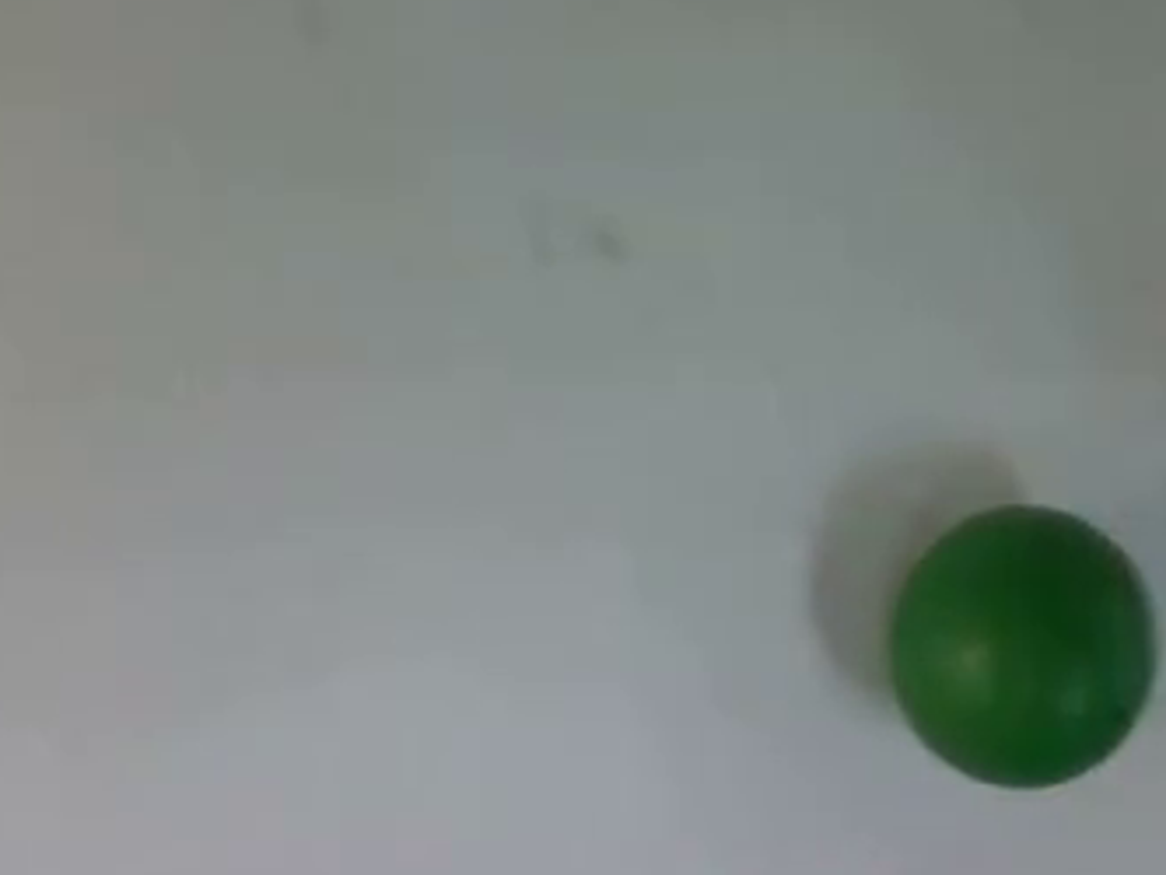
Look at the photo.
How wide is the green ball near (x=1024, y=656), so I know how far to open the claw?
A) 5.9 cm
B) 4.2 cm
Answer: B
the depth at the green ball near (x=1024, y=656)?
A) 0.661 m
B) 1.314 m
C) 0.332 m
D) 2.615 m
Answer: C
